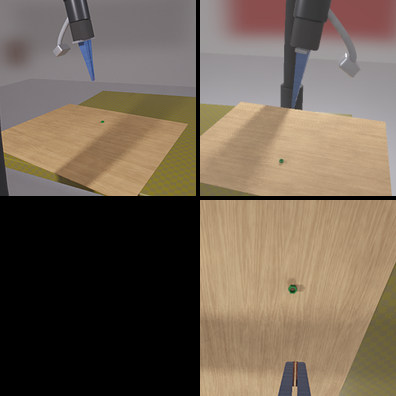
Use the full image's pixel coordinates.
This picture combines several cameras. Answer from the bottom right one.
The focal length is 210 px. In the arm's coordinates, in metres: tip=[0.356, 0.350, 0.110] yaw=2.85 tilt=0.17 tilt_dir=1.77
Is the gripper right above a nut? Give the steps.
Nut: pixel (292, 291)
Going straight down, the gripper lands at: (288, 269)
Gap right in the image ≈ 0.005 m
Gap up in the image ≈ -0.027 m
Image right, in the arm's axes = (cos(yaw), sin(yaw)) = (cos(2.85), sin(2.85)) = (-0.958, 0.287)
Image up, in the arm's axes = (-sin(yaw), cos(yaw)) = (-0.287, -0.958)
Move = gap right × image right + gap up × image up = 0.005 × (-0.958, 0.287) + (-0.027) × (-0.287, -0.958) = (0.003, 0.027) m
Target = tip + move = (0.356, 0.350) + (0.003, 0.027) = (0.359, 0.377) m
Length of the move = √(0.003² + 0.027²) = 0.027 m
Lined up (within 0.02 m)? 0.027 ≥ 0.02, so no
